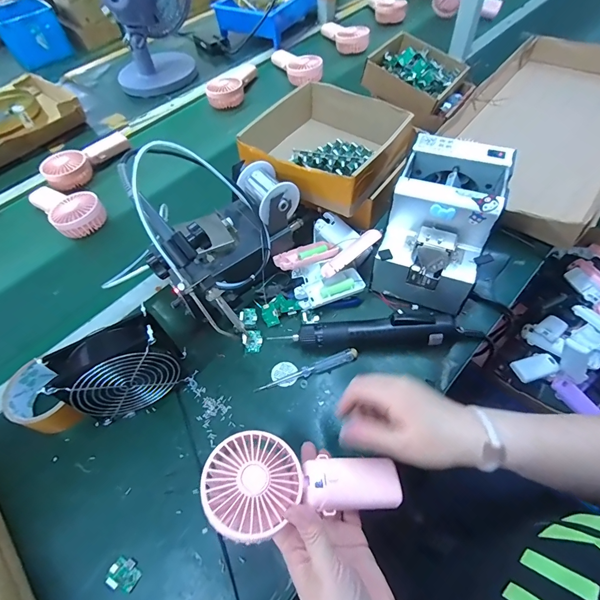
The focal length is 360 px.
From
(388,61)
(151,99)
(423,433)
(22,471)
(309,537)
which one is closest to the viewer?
(309,537)

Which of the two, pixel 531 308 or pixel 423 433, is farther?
pixel 531 308

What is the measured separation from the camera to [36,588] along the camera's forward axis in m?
0.356

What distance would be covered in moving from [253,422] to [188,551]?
14.2 cm

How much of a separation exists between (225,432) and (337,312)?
0.218 metres

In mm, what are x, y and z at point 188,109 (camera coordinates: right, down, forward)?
(-263, -449, 845)

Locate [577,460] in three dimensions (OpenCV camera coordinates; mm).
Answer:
(257, 148, 332)

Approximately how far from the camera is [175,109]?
2.780ft

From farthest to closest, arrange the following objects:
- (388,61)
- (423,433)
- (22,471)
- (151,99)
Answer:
(151,99)
(388,61)
(22,471)
(423,433)

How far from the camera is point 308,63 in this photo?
853 mm

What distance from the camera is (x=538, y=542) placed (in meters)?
0.256

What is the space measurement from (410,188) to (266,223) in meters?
0.191

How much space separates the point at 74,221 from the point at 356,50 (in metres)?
0.816

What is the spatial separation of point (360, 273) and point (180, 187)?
346 millimetres

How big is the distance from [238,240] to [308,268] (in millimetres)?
110

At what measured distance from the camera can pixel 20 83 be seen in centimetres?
91.9

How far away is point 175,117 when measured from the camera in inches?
33.03

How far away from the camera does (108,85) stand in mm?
933

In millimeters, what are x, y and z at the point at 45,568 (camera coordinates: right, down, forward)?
(-262, 277, 367)

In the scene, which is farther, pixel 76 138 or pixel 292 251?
pixel 76 138

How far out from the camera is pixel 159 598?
1.136ft

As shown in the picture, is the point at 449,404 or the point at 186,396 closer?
the point at 449,404

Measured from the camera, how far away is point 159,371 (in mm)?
427
